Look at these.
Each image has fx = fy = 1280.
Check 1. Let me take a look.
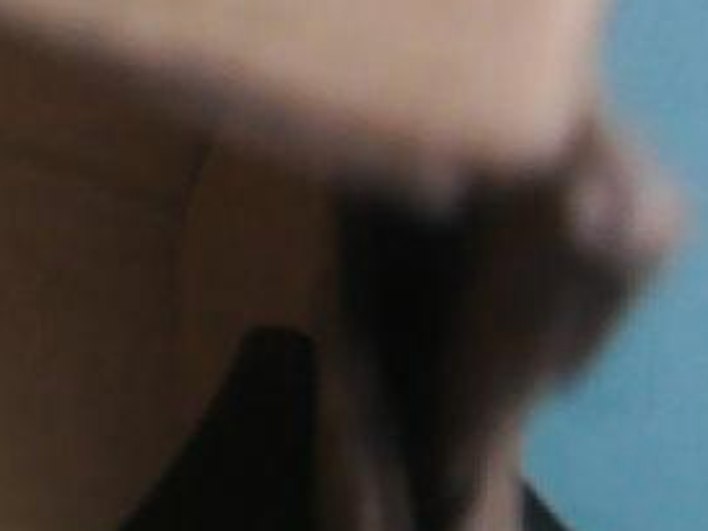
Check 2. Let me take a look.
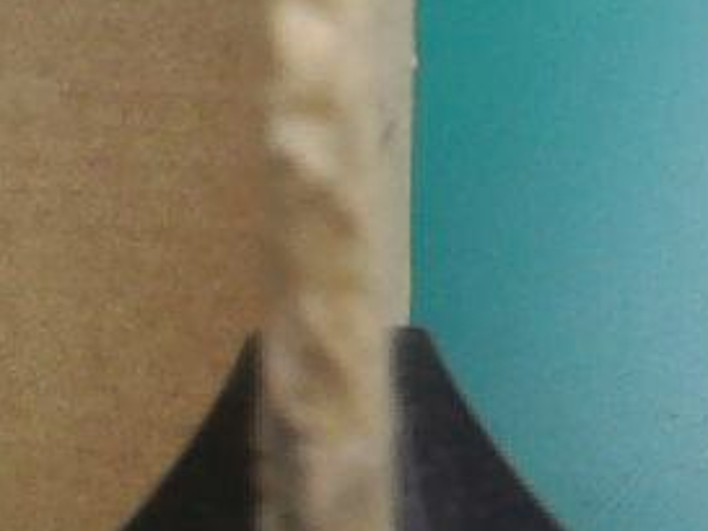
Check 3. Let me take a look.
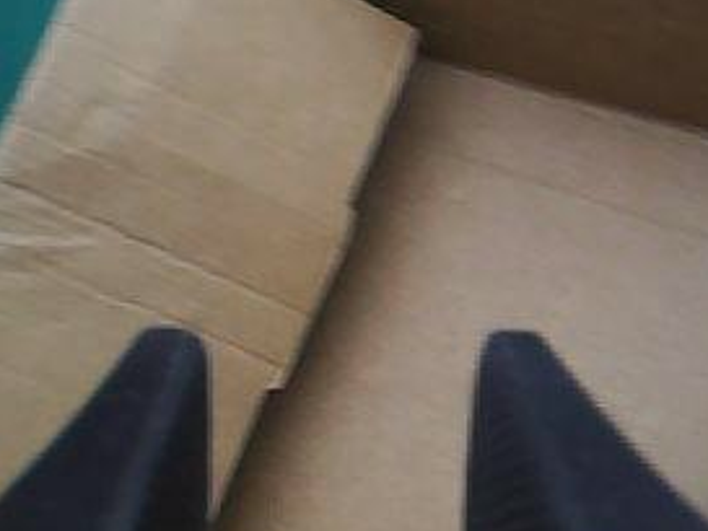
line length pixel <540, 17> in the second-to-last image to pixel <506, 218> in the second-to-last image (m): 0.088
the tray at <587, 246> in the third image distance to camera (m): 0.395
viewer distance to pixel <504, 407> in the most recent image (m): 0.105
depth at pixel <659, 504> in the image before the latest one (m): 0.431
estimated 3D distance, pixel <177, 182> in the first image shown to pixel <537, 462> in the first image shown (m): 0.086
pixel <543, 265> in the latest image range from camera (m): 0.399
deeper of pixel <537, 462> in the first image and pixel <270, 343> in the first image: pixel <537, 462> in the first image
